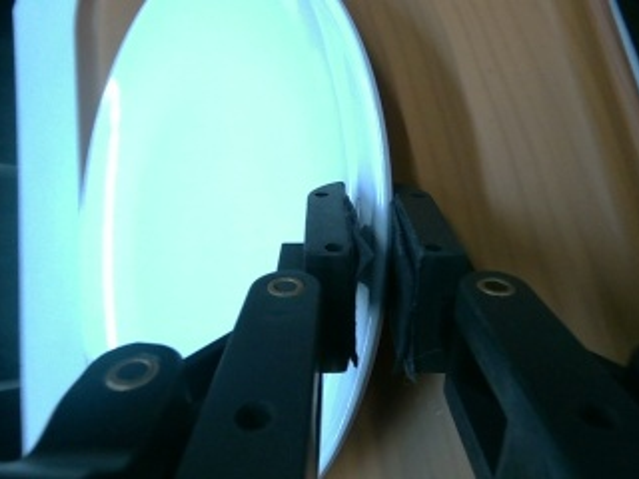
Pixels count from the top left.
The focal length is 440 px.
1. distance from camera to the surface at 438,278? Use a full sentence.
Along the camera's viewing axis, the surface at 438,278 is 7.7cm out.
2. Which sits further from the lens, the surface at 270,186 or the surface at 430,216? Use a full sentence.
From the camera's viewpoint, the farther of the surface at 430,216 and the surface at 270,186 is the surface at 270,186.
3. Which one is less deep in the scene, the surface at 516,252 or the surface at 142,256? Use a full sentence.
Between the surface at 516,252 and the surface at 142,256, the one closer to the camera is the surface at 516,252.
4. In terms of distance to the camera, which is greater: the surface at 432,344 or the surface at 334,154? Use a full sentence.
Of the surface at 432,344 and the surface at 334,154, the more remote from the camera is the surface at 334,154.
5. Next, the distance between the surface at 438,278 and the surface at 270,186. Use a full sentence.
Measured in 3D, the distance from the surface at 438,278 to the surface at 270,186 is 8.0cm.
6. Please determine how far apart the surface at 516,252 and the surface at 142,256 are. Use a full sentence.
The surface at 516,252 and the surface at 142,256 are 17.5cm apart.
